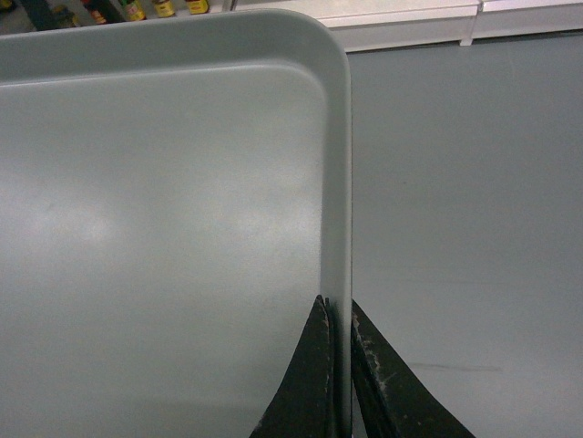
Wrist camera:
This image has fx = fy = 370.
camera distance the point at x=297, y=180 minus the point at x=327, y=364: 2 in
camera range to the point at x=210, y=311: 4 in
estimated depth of the point at x=244, y=161: 5 in
the point at x=143, y=337 camera depth: 4 in
the point at x=282, y=248 z distance from camera: 4 in
the point at x=282, y=248–the point at x=143, y=337 distance: 2 in
sensor-to-point at x=242, y=345 distance: 4 in
real distance the point at x=244, y=161 to the point at x=210, y=311: 2 in
